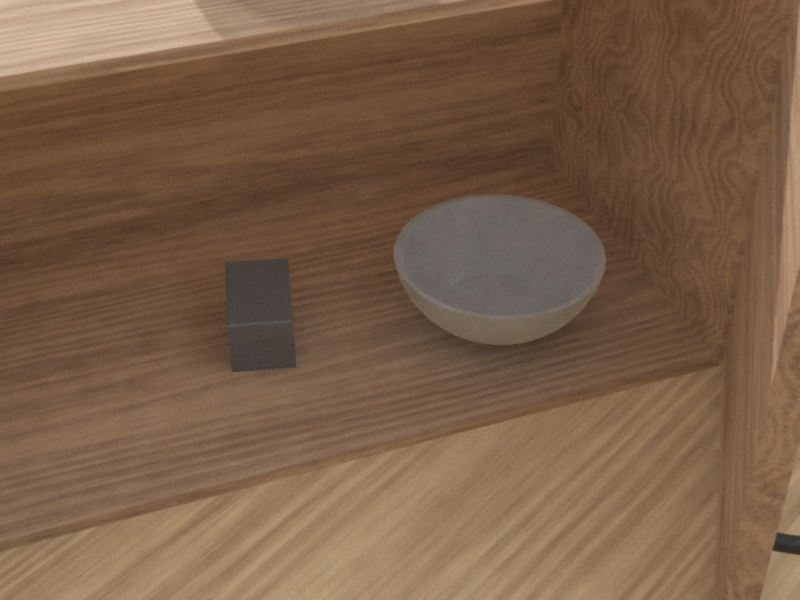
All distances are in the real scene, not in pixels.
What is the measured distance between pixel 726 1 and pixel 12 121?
0.372m

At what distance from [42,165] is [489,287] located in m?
0.255

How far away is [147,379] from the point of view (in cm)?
69.2

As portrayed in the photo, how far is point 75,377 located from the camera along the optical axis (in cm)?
69.3

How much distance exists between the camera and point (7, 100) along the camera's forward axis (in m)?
0.704

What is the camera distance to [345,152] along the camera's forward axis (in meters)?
0.798

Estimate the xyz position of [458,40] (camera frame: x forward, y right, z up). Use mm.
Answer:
(780, 34, 151)

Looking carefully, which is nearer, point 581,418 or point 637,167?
point 581,418

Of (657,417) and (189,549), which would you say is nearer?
(189,549)

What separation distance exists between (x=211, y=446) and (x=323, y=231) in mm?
188

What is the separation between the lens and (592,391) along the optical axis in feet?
2.251

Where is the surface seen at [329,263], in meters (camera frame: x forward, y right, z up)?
(0.771, -0.041, 0.021)

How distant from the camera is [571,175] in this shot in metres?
0.832

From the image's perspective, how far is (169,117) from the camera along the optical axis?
0.743 m

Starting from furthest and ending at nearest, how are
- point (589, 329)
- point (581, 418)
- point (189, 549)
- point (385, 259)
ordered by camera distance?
point (385, 259) → point (589, 329) → point (581, 418) → point (189, 549)

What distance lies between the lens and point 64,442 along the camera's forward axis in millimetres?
655

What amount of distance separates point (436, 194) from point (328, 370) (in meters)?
0.176

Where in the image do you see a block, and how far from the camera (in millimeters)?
(260,315), 682 millimeters
